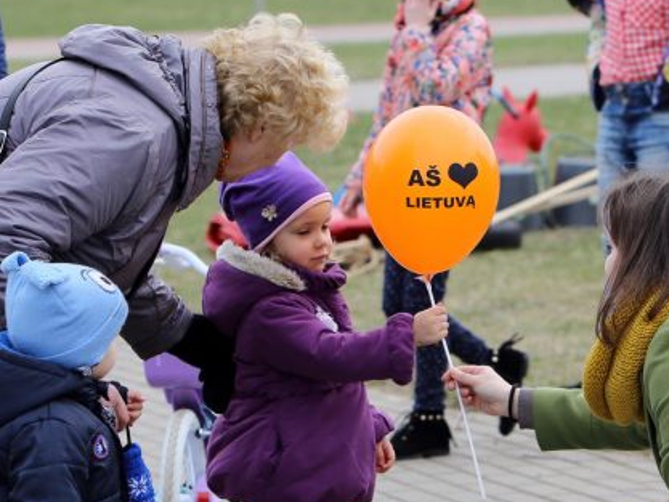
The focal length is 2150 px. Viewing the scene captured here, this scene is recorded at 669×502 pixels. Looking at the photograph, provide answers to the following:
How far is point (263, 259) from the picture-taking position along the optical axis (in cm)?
500

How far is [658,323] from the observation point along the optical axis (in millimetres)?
4286

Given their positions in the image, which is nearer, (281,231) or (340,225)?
(281,231)

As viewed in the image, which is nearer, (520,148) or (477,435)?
(477,435)

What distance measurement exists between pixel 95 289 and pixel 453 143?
160 cm

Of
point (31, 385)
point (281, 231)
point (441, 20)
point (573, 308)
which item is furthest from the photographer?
point (573, 308)

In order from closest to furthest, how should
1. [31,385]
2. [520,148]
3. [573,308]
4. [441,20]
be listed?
[31,385], [441,20], [573,308], [520,148]

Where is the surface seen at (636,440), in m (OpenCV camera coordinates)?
(0.66, 0.42, 4.71)

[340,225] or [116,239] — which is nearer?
[116,239]

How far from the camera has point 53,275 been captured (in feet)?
13.1

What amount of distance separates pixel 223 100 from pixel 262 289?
0.73 meters

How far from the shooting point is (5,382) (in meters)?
4.10

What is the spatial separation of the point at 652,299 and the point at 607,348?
16cm

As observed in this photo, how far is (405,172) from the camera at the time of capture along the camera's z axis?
542cm

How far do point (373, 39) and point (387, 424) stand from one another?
2487cm

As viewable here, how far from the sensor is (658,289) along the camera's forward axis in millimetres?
4311

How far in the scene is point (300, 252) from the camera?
5005 mm

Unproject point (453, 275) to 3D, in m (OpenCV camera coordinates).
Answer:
(0.64, 0.13, 11.60)

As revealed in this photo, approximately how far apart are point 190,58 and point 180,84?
0.22ft

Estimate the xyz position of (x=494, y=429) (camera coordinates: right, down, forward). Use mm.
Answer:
(629, 699, 8425)

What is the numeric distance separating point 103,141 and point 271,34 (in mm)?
467

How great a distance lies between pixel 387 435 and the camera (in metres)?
5.25

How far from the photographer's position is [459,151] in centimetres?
545
